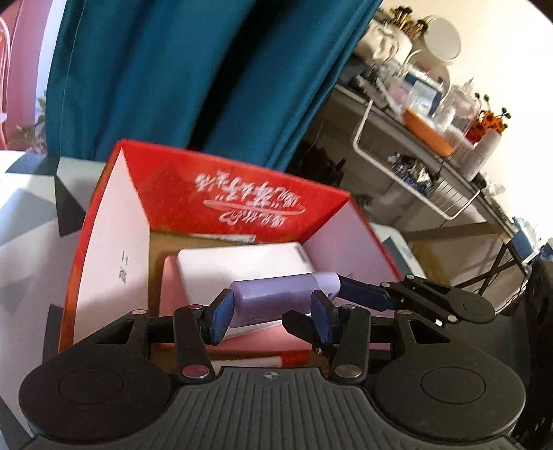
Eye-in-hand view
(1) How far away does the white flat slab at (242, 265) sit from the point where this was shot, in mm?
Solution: ~299 millimeters
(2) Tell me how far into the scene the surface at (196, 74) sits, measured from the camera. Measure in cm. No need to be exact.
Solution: ~29 centimeters
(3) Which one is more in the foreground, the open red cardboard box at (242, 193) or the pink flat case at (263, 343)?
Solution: the pink flat case
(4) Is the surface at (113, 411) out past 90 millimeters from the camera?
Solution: no
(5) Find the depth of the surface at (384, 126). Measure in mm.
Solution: ~501 millimeters
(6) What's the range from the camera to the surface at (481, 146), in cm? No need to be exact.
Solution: ~44 centimeters
